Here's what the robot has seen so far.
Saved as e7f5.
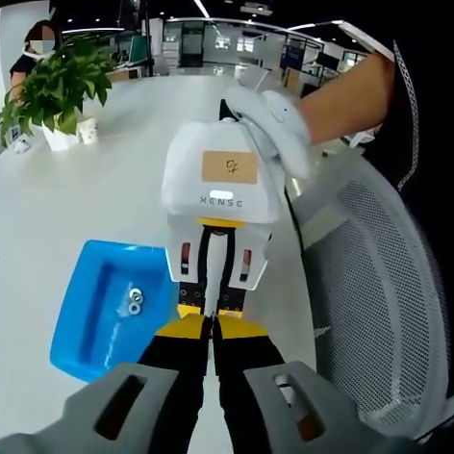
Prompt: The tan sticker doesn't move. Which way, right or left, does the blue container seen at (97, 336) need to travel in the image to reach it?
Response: Right.

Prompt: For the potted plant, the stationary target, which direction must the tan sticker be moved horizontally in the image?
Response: Left.

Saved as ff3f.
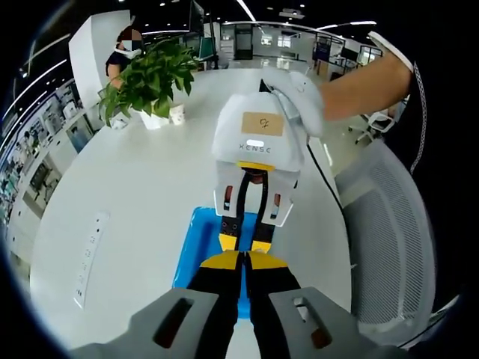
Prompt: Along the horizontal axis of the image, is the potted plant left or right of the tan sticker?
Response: Left.

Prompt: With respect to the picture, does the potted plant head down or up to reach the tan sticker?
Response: Down.

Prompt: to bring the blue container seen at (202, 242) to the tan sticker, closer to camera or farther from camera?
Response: Closer.

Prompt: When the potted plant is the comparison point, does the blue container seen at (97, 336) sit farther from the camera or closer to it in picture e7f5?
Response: Closer.

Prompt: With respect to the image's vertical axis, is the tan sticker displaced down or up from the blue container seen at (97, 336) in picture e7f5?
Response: Up.

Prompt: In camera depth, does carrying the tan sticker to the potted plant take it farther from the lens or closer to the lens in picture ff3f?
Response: Farther.

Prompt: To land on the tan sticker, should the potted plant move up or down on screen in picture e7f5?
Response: Down.

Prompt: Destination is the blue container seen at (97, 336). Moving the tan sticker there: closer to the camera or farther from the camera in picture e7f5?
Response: Farther.

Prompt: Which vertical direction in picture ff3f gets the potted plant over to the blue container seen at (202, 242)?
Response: Down.

